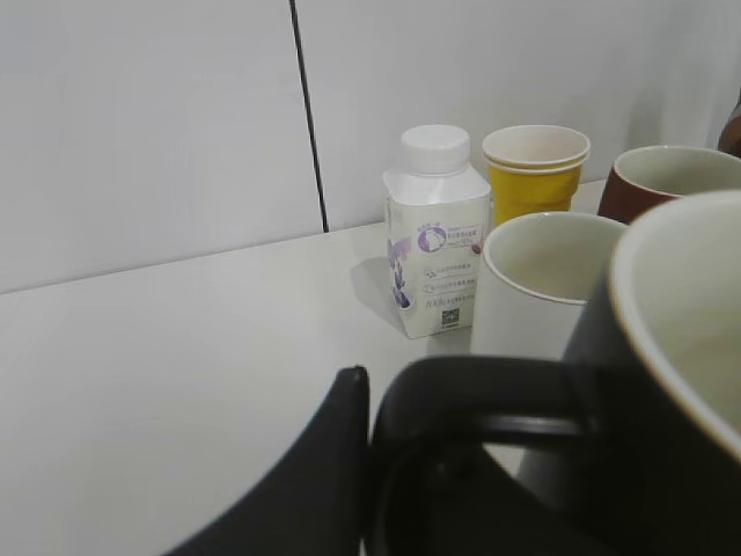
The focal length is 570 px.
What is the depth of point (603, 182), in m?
0.535
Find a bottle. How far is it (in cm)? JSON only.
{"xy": [438, 197], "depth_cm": 31.0}
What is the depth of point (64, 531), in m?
0.260
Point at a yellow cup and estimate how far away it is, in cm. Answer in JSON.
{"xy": [536, 161], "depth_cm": 36.6}
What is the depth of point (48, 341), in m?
0.383
